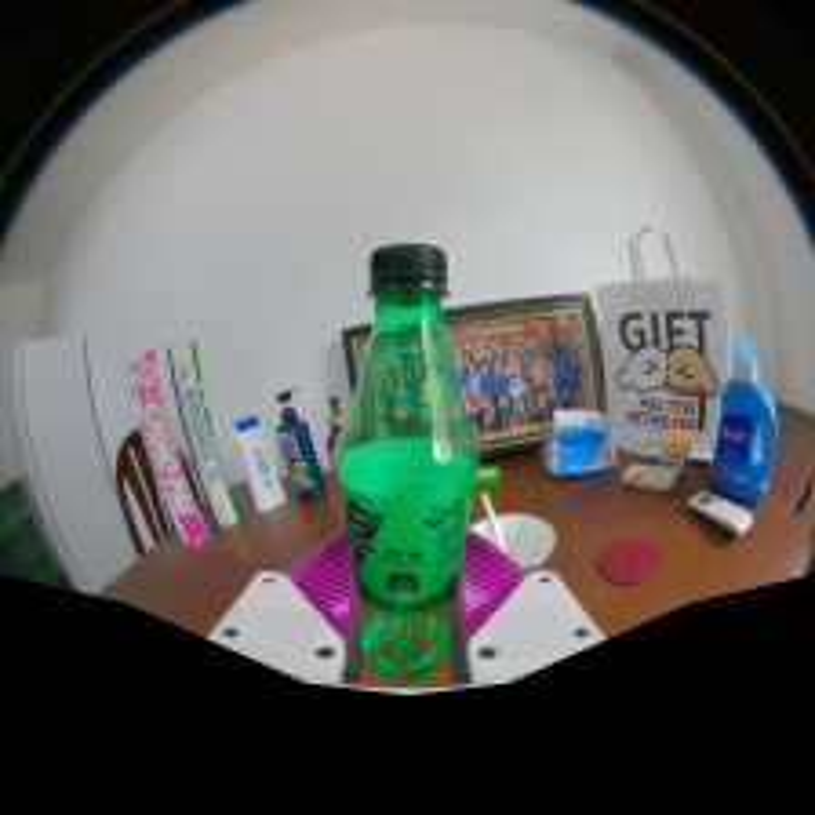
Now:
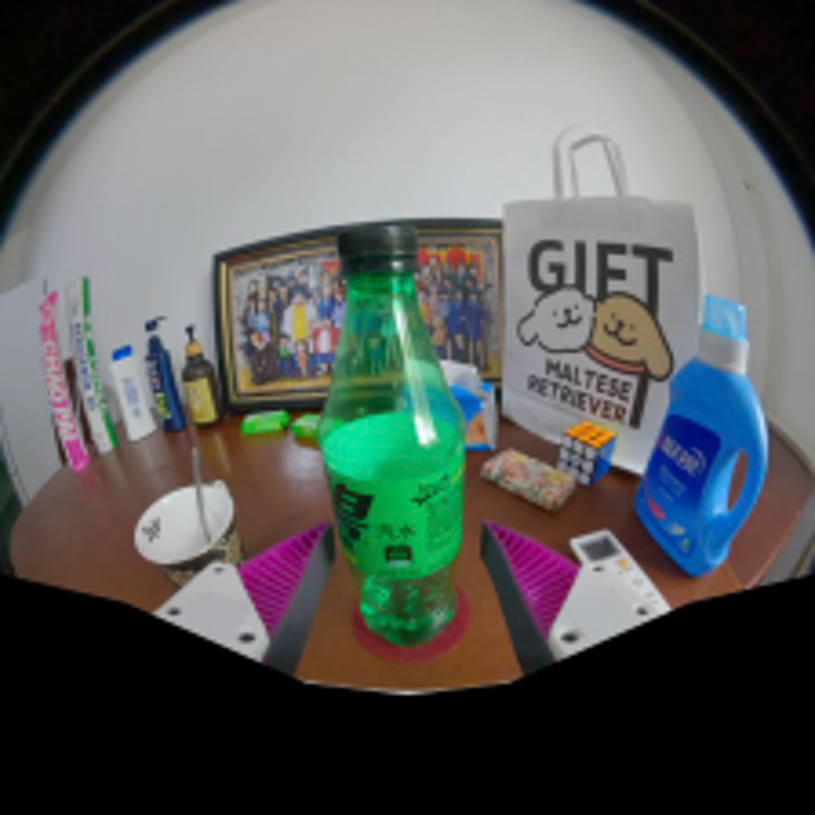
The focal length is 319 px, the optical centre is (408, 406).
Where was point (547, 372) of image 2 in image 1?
[641, 407]
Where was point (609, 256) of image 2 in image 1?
[673, 320]
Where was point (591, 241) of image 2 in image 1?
[660, 311]
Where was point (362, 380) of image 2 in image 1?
moved
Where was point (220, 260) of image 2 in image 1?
[348, 335]
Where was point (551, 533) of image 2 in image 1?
[672, 503]
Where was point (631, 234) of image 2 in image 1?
[685, 304]
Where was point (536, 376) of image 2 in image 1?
[633, 411]
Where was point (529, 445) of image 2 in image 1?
[639, 459]
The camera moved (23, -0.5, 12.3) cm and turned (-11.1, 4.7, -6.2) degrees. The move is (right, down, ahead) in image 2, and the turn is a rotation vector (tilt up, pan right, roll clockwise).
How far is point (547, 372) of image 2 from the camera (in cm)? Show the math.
Same point in image 1: (641, 407)
Lens distortion: too large to triangulate
Depth by eye ≈ 42.5 cm
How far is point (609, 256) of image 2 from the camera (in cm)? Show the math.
Same point in image 1: (673, 320)
Lens distortion: too large to triangulate
Depth by eye ≈ 29.4 cm
